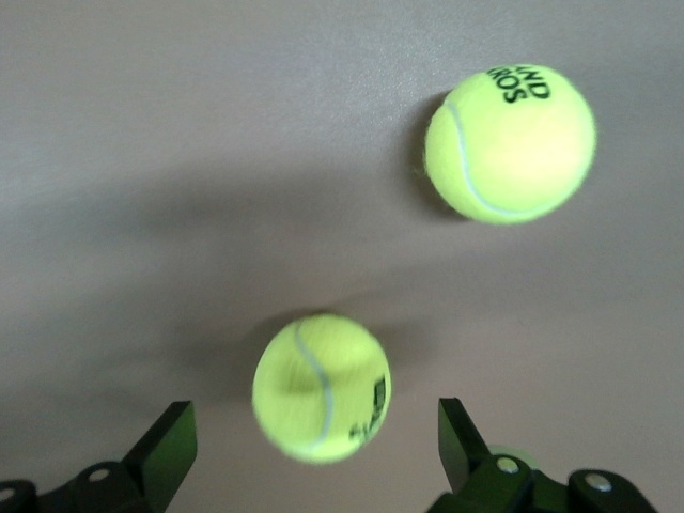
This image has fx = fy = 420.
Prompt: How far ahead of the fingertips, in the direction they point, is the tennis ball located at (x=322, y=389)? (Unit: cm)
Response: 1.2 cm

